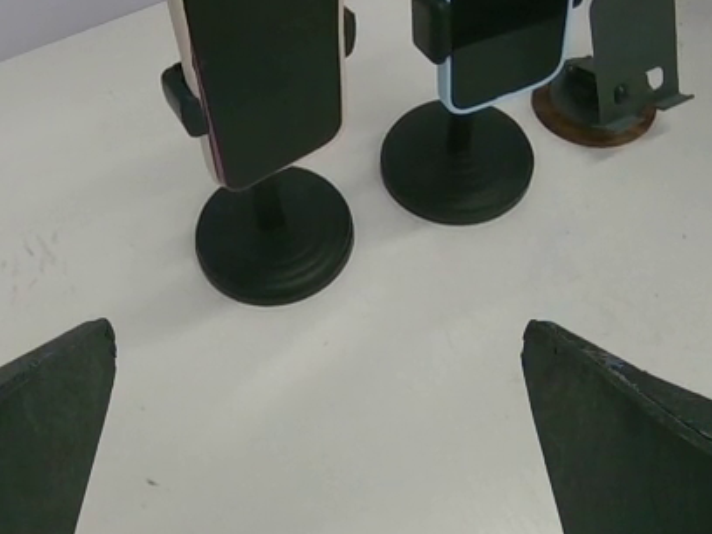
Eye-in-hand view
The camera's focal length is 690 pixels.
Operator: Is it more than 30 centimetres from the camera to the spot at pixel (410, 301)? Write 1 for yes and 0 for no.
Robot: 1
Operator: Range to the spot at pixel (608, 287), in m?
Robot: 0.457 metres
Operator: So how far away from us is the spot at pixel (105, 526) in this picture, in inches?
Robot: 15.2 inches
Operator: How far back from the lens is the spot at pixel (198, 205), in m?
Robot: 0.506 metres
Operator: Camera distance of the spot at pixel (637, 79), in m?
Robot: 0.484 metres
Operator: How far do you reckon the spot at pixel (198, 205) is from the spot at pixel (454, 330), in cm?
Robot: 21.0 centimetres
